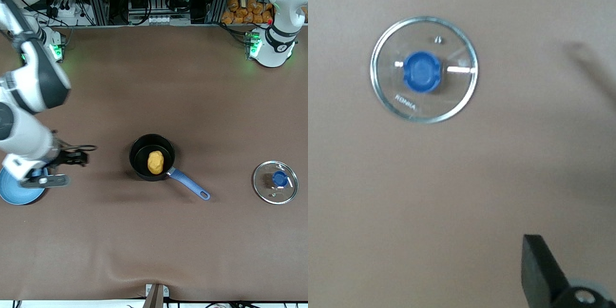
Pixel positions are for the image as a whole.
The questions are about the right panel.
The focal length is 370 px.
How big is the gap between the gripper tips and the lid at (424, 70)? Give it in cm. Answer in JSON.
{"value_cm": 40.4}
